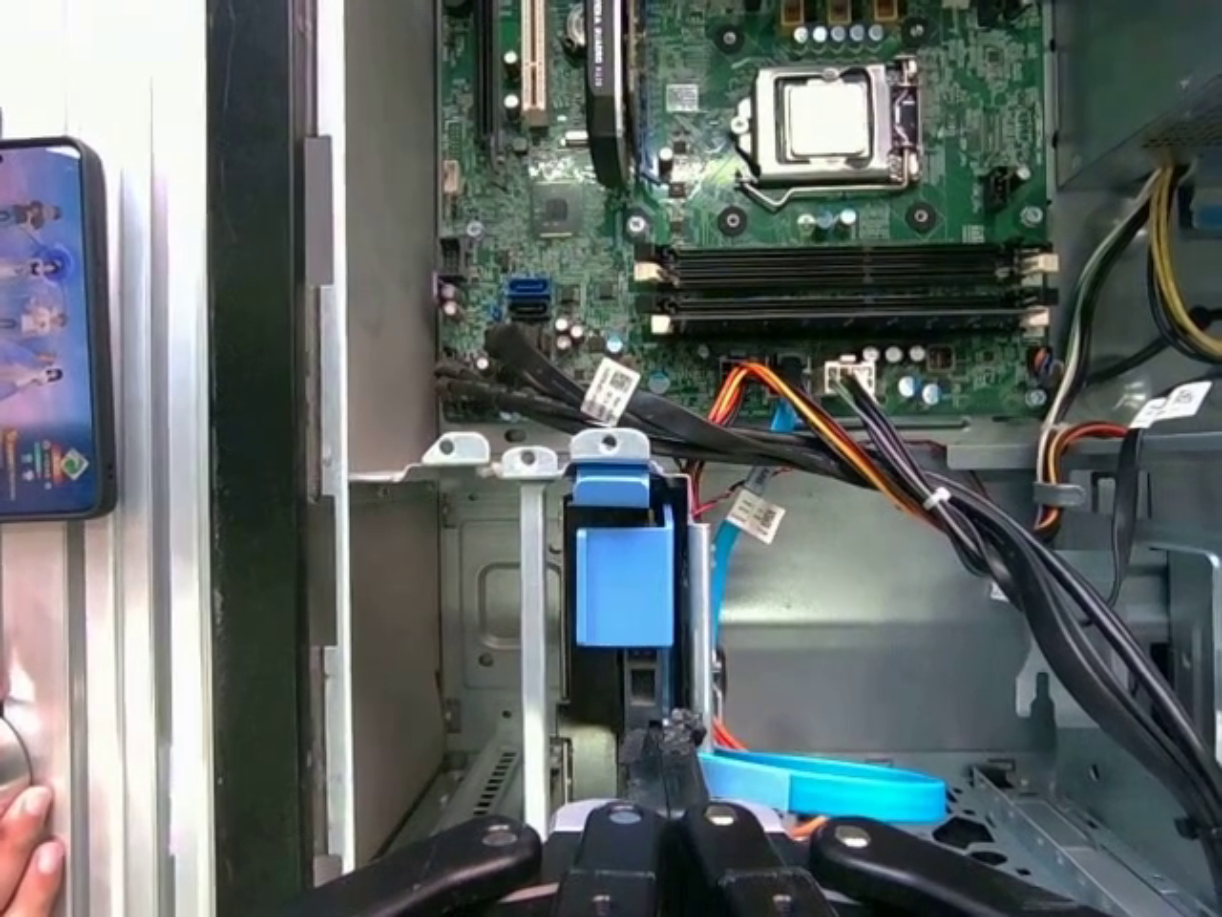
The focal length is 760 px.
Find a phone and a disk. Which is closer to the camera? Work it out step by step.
Phone: at (48, 323), depth ≈ 32.7 cm
Disk: at (627, 583), depth ≈ 16.6 cm
Depths: 16.6 < 32.7
Closer: disk
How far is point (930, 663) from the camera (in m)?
0.319
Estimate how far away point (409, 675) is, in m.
0.271
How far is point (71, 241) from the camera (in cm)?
32.6
